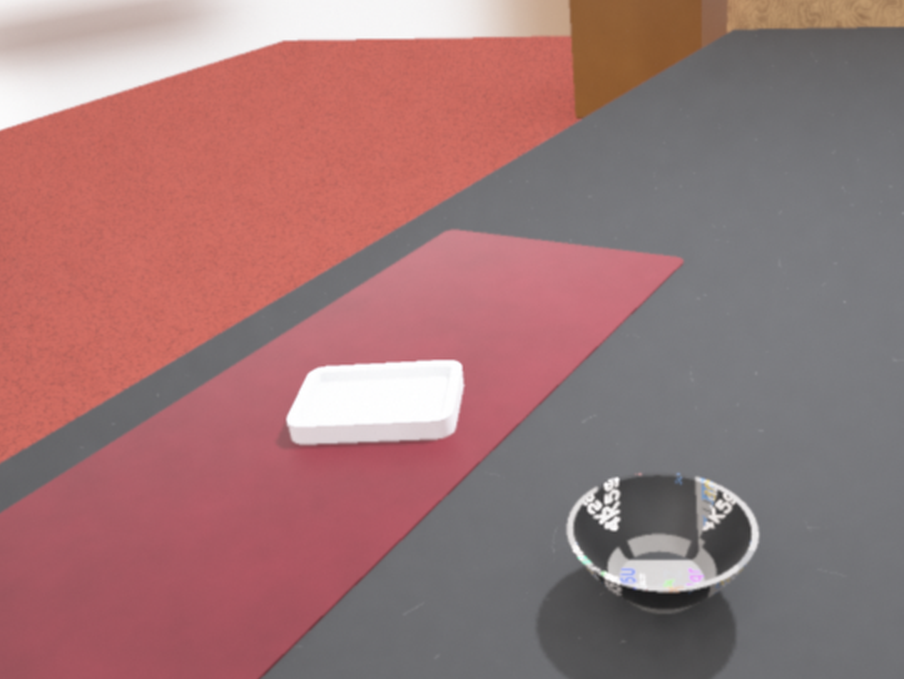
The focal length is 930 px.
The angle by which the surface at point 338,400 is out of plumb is 90°.
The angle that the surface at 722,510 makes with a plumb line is 28°.
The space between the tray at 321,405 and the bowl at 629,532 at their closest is 14 cm.
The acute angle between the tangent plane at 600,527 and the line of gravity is 34°.
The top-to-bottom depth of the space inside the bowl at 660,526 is 3 cm.
